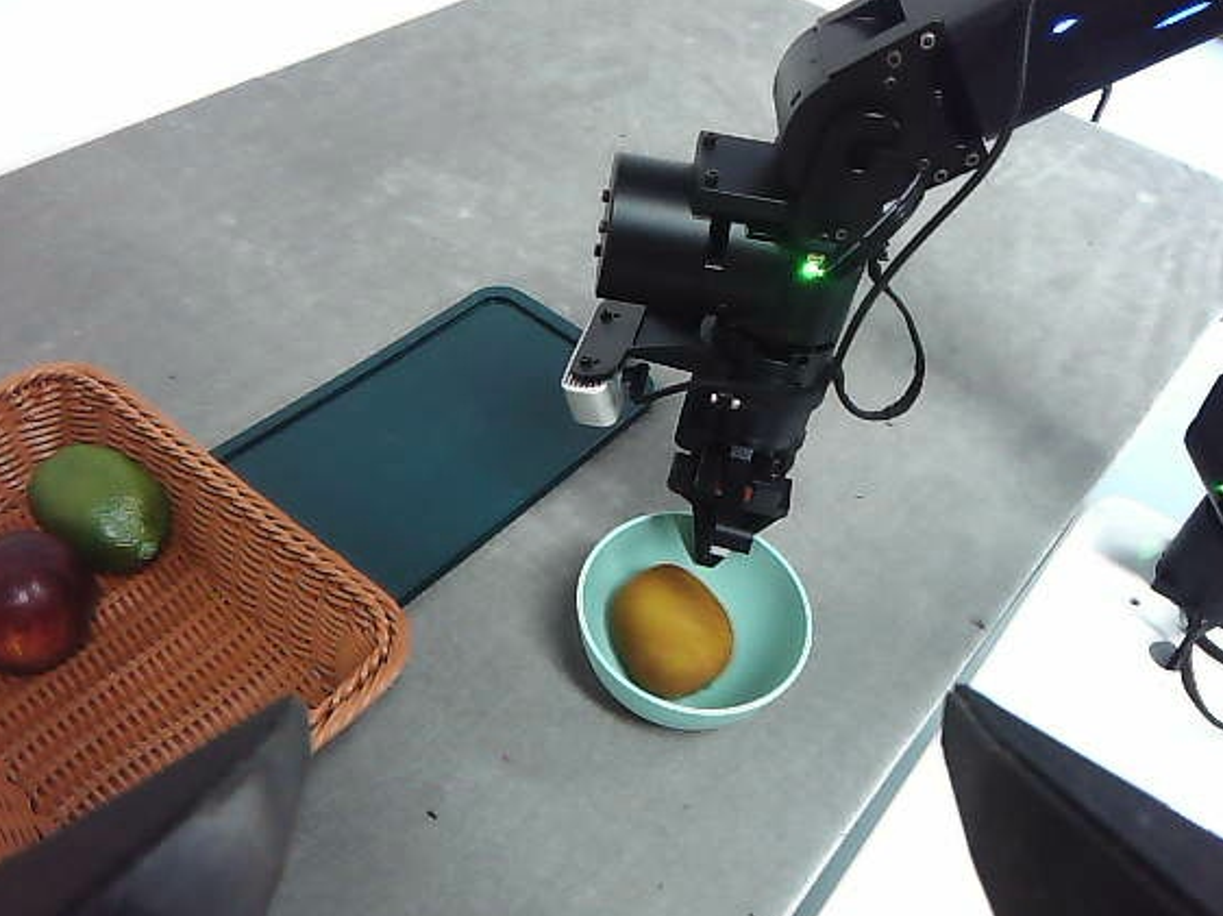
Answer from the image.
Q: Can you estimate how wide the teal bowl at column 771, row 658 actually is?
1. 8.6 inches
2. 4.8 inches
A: 2. 4.8 inches
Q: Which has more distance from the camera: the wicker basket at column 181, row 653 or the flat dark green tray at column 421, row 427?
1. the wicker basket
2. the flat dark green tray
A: 2. the flat dark green tray
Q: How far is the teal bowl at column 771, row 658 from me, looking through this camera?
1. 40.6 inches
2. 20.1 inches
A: 2. 20.1 inches
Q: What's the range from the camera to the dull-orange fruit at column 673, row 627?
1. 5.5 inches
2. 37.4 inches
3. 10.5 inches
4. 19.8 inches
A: 4. 19.8 inches
